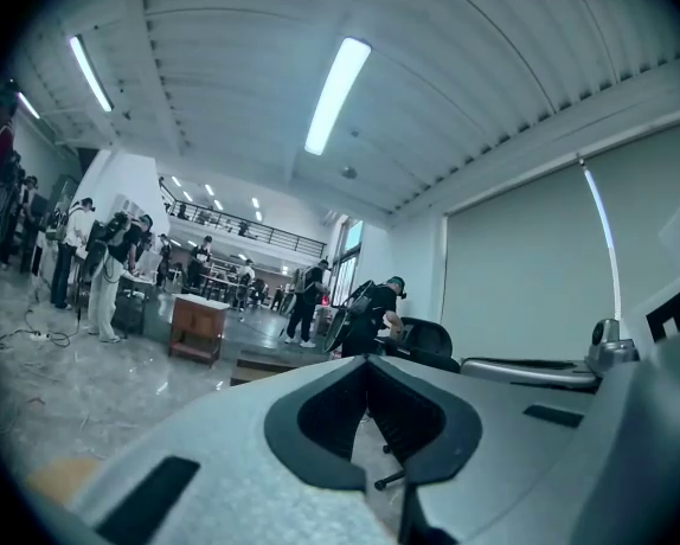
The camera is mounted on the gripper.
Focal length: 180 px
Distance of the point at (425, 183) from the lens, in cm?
That's 218.0 cm.

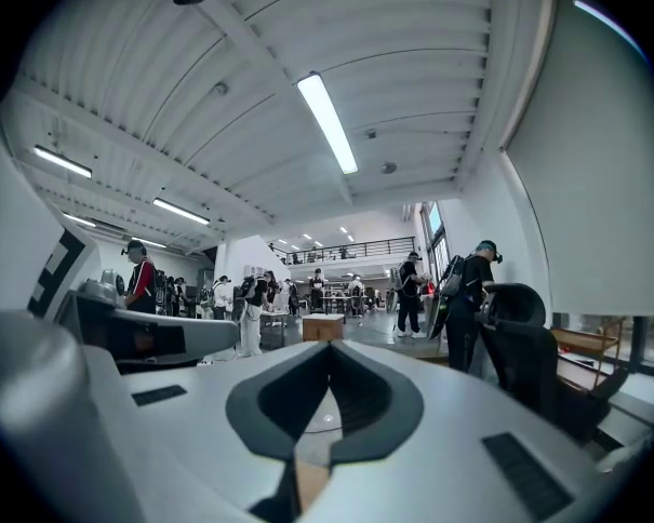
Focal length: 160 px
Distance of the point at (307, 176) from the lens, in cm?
That's 234.0 cm.

